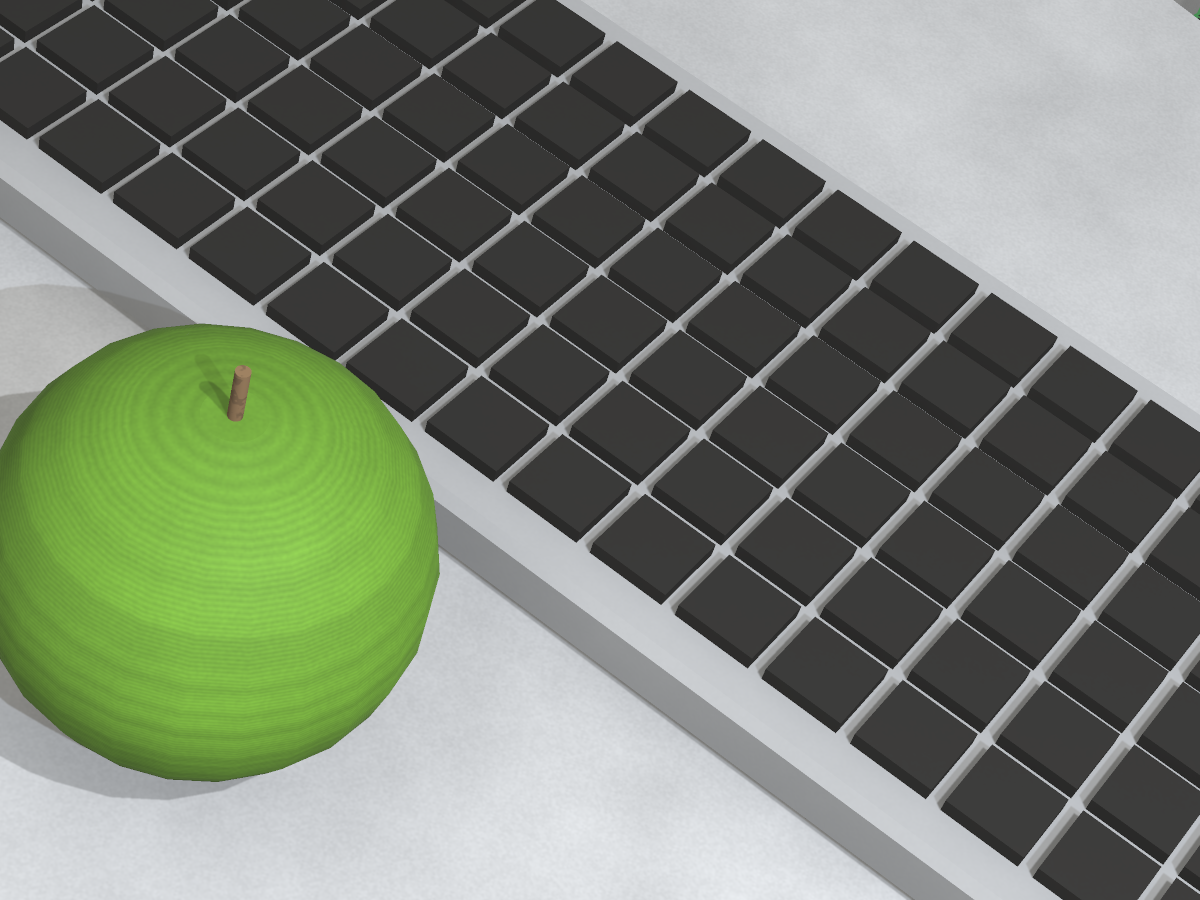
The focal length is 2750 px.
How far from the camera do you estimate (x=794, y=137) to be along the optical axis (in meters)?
0.591

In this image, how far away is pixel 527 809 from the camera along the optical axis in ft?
1.528

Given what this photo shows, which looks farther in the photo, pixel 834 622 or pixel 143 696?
pixel 834 622

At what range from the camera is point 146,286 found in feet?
1.662

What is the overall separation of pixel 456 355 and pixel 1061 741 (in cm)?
13.1

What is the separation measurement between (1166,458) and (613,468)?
110mm

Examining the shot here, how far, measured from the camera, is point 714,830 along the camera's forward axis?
47.1 centimetres

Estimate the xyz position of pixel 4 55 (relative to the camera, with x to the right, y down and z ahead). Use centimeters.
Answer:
(-11.6, -7.7, 53.4)

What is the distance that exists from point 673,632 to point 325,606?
85mm

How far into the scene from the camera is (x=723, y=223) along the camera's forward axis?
544 mm

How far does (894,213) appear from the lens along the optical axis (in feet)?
1.843

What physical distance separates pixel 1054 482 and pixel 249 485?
17.5 centimetres

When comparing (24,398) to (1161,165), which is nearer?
(24,398)

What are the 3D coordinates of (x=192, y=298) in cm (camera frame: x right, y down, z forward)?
(-7.5, -2.8, 50.4)

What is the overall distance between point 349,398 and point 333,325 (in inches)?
2.92

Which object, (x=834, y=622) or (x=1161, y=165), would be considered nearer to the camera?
(x=834, y=622)

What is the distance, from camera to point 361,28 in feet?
1.829

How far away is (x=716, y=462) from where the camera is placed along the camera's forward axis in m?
0.503

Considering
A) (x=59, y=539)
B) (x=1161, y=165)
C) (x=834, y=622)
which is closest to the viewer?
(x=59, y=539)

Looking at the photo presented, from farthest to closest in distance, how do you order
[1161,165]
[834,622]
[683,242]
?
[1161,165] > [683,242] > [834,622]

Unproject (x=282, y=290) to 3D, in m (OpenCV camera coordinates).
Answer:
(-0.059, -0.030, 0.511)

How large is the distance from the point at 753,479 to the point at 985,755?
67 mm

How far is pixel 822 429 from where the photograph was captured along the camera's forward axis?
0.514 metres
